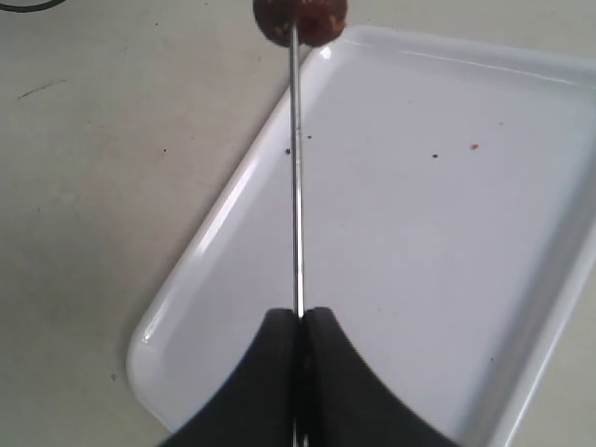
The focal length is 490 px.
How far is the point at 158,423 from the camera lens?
26.6 centimetres

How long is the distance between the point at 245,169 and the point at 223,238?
0.045 metres

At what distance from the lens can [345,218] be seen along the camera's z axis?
0.268 m

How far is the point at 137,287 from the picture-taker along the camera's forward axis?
1.021ft

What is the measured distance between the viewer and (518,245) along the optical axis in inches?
8.91

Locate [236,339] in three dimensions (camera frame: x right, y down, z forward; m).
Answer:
(-0.033, 0.062, 0.266)

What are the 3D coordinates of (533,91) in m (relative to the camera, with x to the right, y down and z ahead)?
(0.121, -0.068, 0.253)

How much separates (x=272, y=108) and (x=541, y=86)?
0.160 meters

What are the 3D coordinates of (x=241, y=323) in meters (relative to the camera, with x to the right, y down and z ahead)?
(-0.031, 0.054, 0.268)

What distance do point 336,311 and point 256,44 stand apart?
0.214 meters

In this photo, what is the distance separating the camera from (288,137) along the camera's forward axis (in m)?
0.308

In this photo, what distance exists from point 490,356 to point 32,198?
353 millimetres

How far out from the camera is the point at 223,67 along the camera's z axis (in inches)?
14.31

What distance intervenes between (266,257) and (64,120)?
0.254 meters

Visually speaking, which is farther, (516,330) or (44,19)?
(44,19)

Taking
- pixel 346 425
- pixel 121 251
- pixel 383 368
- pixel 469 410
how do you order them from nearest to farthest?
pixel 346 425 < pixel 469 410 < pixel 383 368 < pixel 121 251

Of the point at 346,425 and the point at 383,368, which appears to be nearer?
the point at 346,425

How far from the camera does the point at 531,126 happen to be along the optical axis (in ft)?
0.807

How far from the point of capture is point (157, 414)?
26.5 cm

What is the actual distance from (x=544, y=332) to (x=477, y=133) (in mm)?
106

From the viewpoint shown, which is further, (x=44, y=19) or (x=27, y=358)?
(x=44, y=19)

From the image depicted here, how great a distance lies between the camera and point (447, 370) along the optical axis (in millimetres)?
218

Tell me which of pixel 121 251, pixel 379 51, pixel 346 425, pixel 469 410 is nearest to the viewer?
pixel 346 425
